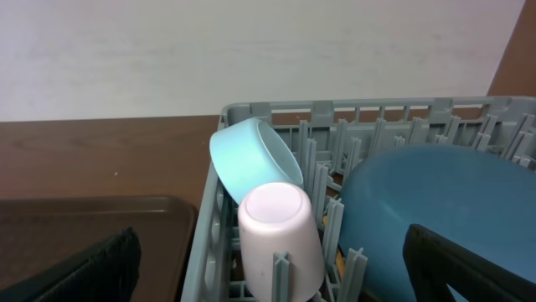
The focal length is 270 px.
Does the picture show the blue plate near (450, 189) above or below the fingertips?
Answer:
Above
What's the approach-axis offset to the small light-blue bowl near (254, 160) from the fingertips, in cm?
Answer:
15.2 cm
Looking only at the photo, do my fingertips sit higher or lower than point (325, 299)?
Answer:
Higher
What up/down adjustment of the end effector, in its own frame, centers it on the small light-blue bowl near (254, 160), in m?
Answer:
Down: 0.042 m
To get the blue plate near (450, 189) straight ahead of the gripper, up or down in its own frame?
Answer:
Down
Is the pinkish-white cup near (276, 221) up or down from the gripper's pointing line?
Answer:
Down
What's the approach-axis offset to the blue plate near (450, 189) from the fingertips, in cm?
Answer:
11.9 cm
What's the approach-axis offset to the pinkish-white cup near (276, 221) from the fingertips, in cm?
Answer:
8.5 cm
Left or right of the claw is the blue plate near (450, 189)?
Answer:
Right
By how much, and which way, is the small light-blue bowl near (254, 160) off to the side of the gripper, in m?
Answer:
Left: 0.011 m
